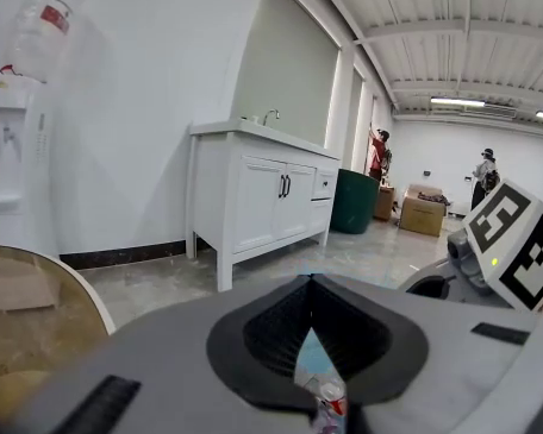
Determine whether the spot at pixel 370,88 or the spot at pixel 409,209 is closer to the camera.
The spot at pixel 409,209.
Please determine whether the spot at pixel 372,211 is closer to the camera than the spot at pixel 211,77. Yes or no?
No.
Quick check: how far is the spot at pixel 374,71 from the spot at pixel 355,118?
1.14 m.
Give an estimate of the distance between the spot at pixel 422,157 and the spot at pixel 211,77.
5.13 m.
